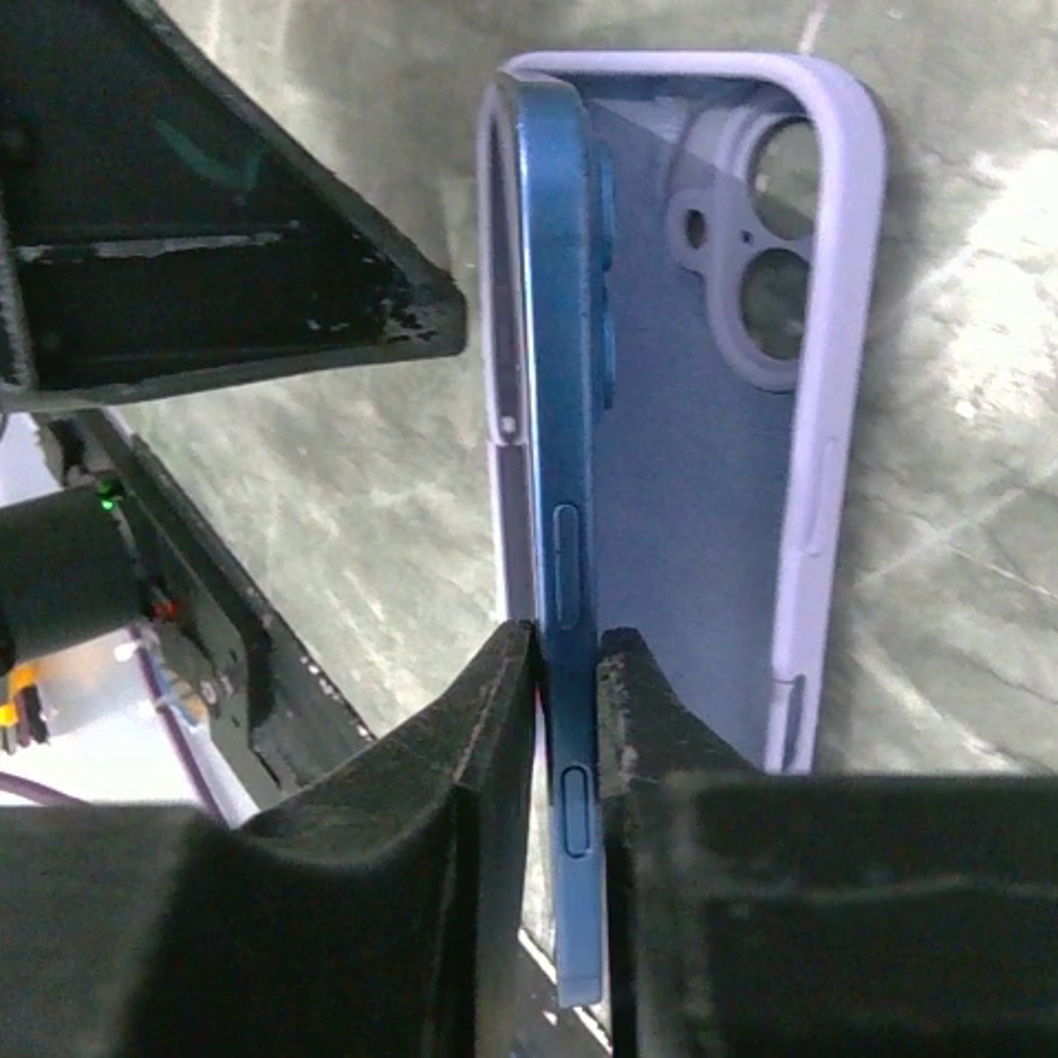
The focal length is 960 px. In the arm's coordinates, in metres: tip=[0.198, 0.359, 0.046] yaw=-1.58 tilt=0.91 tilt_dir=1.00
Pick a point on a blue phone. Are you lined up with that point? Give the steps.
Blue phone: at (545, 199)
Where the gripper would land if lowered vertically: (703, 583)
Offset right in the picture ≈ 0.015 m (measured parallel to the ground, though from here the point appears left of the landing spot)
Offset up in the picture ≈ 0.068 m
Picture right, in the arm's axes = (cos(yaw), sin(yaw)) = (cos(-1.58), sin(-1.58)) = (-0.009, -1.000)
Picture up, in the arm's axes = (-sin(yaw), cos(yaw)) = (1.000, -0.009)
Move = offset right × picture right + offset up × picture up = 0.015 × (-0.009, -1.000) + 0.068 × (1.000, -0.009) = (0.068, -0.016) m
Goal = tip + move = (0.198, 0.359) + (0.068, -0.016) = (0.266, 0.343) m
Length of the move = √(0.068² + (-0.016)²) = 0.070 m
Lined up (within 0.02 m)? 0.070 ≥ 0.02, so no
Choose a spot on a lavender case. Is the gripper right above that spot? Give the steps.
Lavender case: at (721, 430)
Where the gripper would land if lowered vertically: (703, 583)
Offset right in the picture ≈ 0.001 m
Offset up in the picture ≈ 0.028 m
Picture right, in the arm's axes = (cos(yaw), sin(yaw)) = (cos(-1.58), sin(-1.58)) = (-0.009, -1.000)
Picture up, in the arm's axes = (-sin(yaw), cos(yaw)) = (1.000, -0.009)
Move = offset right × picture right + offset up × picture up = 0.001 × (-0.009, -1.000) + 0.028 × (1.000, -0.009) = (0.028, -0.001) m
Goal = tip + move = (0.198, 0.359) + (0.028, -0.001) = (0.226, 0.358) m
Length of the move = √(0.028² + (-0.001)²) = 0.028 m
Lined up (within 0.02 m)? 0.028 ≥ 0.02, so no
